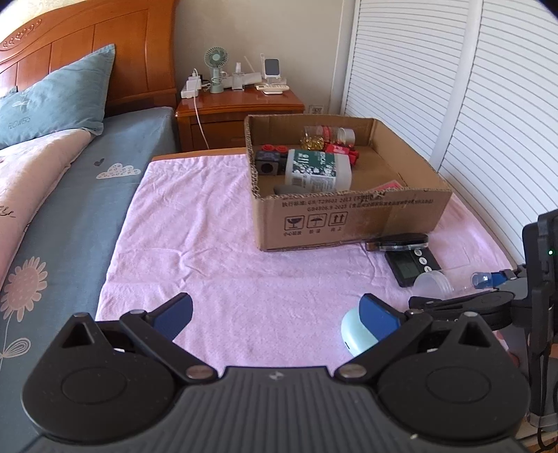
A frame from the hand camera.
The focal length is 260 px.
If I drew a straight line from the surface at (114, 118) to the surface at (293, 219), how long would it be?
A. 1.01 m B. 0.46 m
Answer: A
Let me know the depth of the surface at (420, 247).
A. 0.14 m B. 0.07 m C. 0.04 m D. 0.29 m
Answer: D
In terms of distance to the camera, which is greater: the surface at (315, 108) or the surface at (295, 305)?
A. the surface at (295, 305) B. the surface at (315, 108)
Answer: B
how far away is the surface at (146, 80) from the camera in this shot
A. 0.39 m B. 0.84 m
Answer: B
